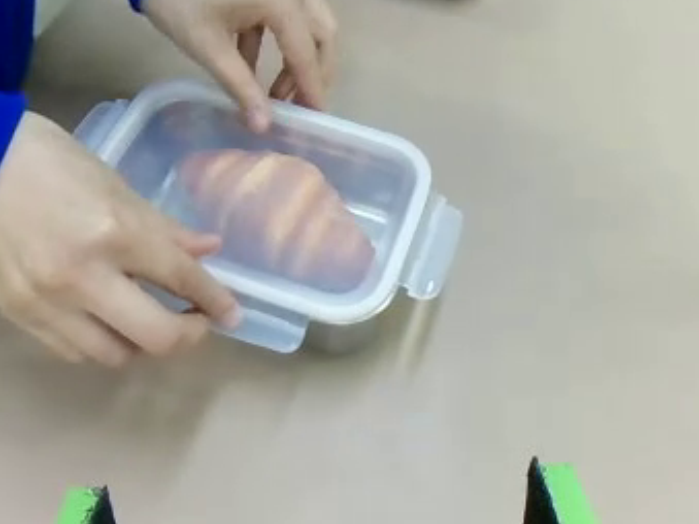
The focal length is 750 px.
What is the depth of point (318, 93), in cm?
45.6
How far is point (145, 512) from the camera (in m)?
0.380
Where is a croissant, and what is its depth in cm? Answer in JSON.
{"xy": [275, 207], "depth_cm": 43.4}
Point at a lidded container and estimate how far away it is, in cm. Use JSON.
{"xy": [347, 314], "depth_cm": 38.4}
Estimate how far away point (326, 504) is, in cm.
38.6
